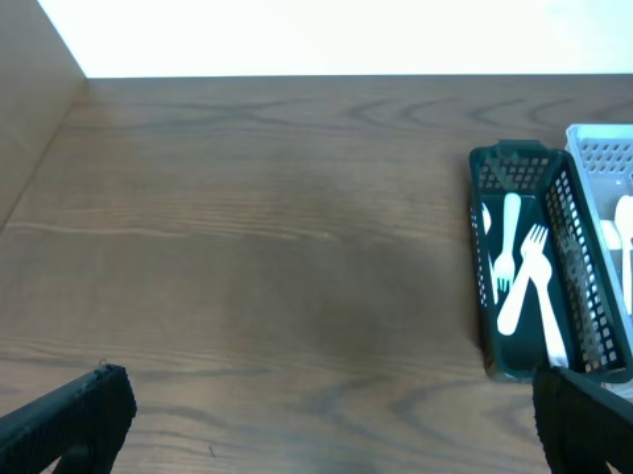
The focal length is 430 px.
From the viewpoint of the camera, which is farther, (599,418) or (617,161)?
(617,161)

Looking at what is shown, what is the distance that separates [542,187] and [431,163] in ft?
0.518

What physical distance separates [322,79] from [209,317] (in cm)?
46.9

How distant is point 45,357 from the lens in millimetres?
540

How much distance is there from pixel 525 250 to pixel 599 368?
16.5 centimetres

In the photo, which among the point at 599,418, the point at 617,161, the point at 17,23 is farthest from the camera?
the point at 17,23

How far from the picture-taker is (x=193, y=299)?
56.4cm

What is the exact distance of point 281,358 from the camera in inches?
20.18

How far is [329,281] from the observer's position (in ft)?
1.838

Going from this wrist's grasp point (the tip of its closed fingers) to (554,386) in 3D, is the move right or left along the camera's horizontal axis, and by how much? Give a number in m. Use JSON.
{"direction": "right", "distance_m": 0.046}

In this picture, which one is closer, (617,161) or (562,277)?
(562,277)

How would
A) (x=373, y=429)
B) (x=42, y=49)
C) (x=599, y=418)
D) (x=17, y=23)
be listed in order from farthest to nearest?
(x=42, y=49)
(x=17, y=23)
(x=373, y=429)
(x=599, y=418)

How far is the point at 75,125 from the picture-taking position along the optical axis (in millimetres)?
765

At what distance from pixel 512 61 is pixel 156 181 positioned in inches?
24.59

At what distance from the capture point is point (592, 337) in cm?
45.1

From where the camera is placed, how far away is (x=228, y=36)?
73.0 cm

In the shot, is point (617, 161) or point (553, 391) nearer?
point (553, 391)

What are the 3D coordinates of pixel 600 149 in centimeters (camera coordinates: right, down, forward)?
(38.7, -11.9, 56.8)

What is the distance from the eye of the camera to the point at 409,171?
0.644 metres

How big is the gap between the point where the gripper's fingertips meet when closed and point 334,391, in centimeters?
41.7

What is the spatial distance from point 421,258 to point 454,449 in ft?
0.755

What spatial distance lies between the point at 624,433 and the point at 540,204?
59.1 cm

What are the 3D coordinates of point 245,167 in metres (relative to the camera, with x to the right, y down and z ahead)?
(-0.110, -0.109, 0.676)

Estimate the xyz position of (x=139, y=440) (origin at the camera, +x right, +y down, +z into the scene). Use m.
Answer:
(-0.198, 0.227, 0.479)

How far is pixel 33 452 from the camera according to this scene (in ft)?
0.228

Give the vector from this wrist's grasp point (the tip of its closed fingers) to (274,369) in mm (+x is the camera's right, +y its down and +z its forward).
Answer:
(-50, 123, 411)

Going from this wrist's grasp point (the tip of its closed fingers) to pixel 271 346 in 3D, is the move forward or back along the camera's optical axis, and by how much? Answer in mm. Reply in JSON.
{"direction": "forward", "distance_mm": 426}
